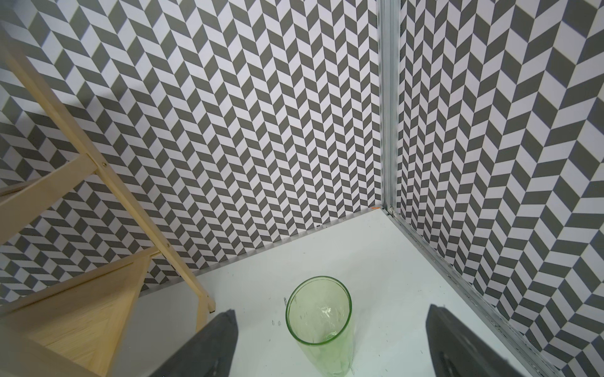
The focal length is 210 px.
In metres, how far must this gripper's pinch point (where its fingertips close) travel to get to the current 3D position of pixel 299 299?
0.205

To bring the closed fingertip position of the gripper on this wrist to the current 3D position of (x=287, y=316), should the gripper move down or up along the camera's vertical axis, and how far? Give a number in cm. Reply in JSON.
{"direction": "down", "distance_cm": 8.2}

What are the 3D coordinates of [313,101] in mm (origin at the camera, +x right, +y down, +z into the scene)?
(-11, -198, 461)

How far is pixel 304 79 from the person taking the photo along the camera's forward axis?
1.430ft

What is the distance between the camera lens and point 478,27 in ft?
0.928

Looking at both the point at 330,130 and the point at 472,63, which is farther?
the point at 330,130

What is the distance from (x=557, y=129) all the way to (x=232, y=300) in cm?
56.6

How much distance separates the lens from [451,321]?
0.079 meters

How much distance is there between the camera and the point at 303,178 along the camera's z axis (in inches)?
20.99

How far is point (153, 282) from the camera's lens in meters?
0.523

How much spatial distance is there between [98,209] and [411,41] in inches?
27.15

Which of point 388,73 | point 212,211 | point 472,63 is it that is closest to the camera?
point 472,63

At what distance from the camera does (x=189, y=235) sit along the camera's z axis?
50.3 cm

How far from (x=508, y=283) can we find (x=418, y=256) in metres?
0.148

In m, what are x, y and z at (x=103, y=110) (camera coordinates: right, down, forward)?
(-0.369, -0.141, 0.361)

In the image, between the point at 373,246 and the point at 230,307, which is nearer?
the point at 230,307

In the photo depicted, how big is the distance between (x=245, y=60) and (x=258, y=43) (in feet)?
0.119

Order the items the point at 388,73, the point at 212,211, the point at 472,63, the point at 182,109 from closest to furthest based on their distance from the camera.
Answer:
the point at 472,63, the point at 182,109, the point at 388,73, the point at 212,211

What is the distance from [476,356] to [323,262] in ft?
1.440

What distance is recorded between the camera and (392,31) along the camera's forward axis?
0.419 metres

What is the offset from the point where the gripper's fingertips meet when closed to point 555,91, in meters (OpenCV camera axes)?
(0.257, -0.160, 0.134)

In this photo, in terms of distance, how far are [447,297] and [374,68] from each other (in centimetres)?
46.0

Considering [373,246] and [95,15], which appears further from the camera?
[373,246]

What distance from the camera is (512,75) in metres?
0.263

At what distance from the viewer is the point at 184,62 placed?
1.194 ft

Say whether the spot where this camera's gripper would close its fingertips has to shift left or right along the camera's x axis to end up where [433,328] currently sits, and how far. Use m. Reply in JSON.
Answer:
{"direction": "right", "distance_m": 0.044}

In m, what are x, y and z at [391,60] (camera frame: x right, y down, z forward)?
(0.152, -0.271, 0.444)
